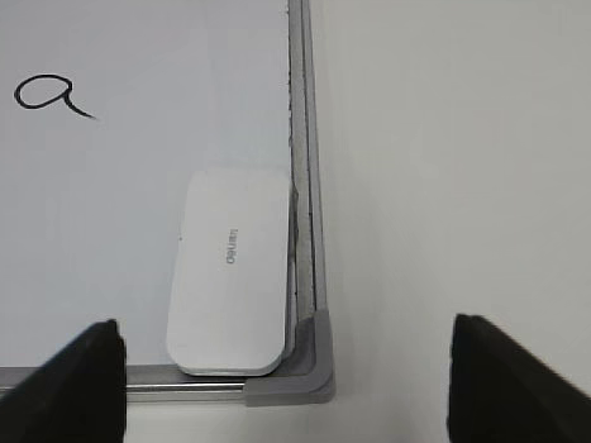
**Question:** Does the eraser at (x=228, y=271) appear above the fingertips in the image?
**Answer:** yes

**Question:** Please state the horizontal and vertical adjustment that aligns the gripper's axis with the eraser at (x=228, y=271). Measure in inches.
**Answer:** left 1.1 / down 3.5

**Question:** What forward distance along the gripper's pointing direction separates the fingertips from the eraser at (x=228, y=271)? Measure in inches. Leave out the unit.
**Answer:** 7.8

